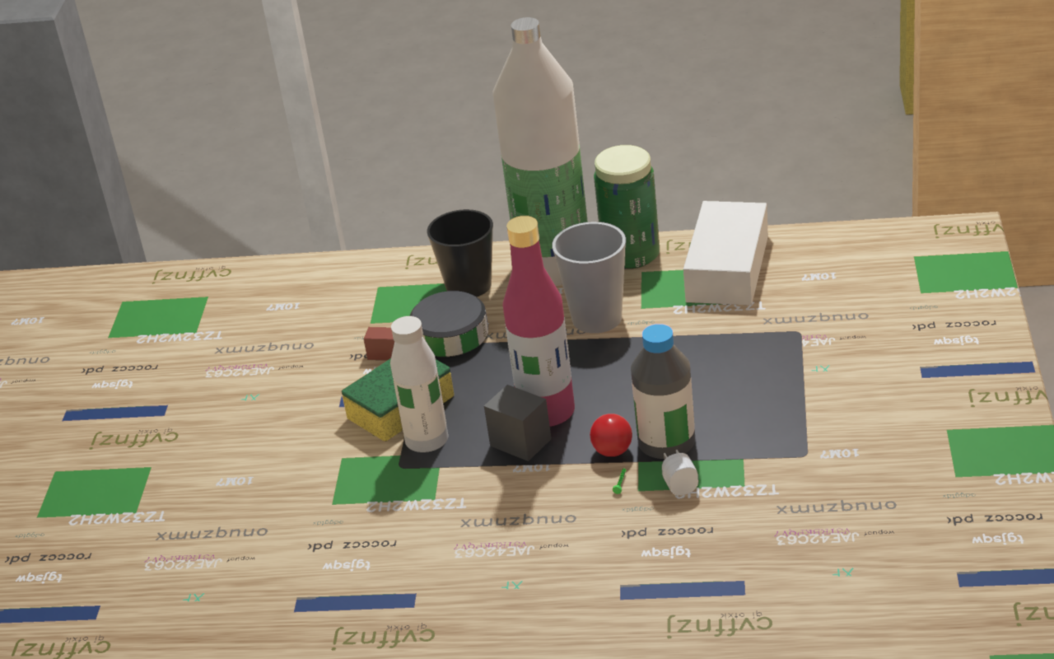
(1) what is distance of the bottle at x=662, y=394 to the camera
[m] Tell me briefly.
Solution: 1.84 m.
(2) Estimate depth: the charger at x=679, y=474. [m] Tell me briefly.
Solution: Approximately 1.83 m.
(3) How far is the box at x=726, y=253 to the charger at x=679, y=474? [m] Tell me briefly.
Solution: Roughly 0.35 m in a straight line.
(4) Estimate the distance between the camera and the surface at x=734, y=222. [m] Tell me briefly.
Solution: Approximately 2.14 m.
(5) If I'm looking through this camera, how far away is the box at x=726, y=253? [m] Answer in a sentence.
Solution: The depth is 2.09 m.
